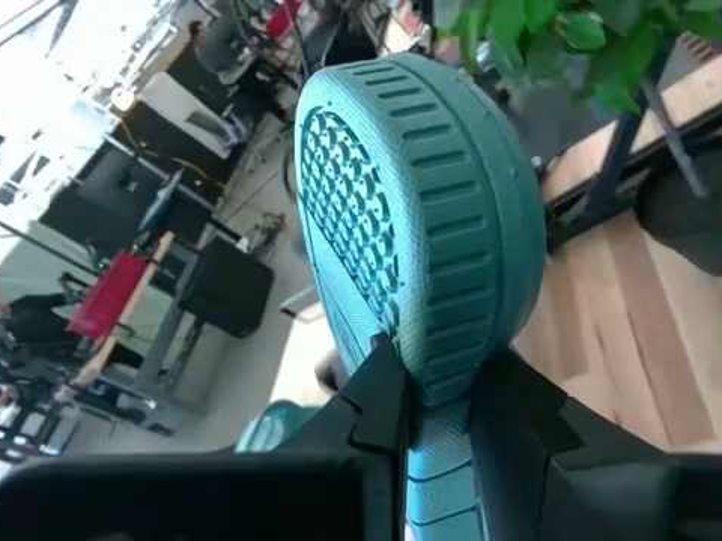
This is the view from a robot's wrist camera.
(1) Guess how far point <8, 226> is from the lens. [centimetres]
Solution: 383.5 cm
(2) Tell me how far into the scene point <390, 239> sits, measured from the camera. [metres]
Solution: 0.094 m
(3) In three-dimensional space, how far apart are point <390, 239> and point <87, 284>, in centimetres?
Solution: 438.7 cm
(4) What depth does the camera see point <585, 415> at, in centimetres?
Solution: 6.6 cm
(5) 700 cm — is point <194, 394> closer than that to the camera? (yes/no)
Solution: Yes
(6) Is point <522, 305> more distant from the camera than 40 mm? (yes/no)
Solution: Yes
